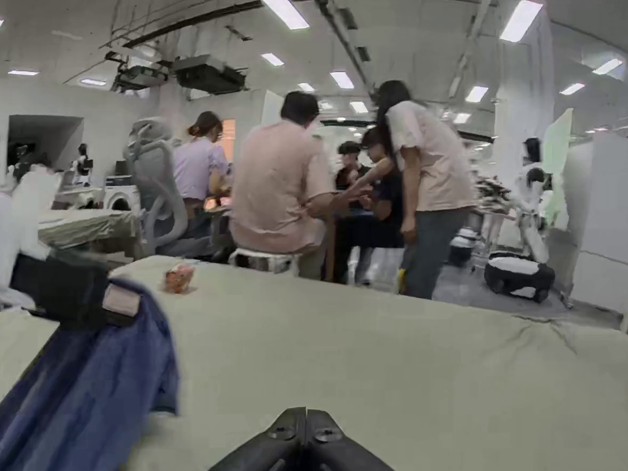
Please work out how wide the shirt at (x=281, y=167) is. In m, please.
0.49
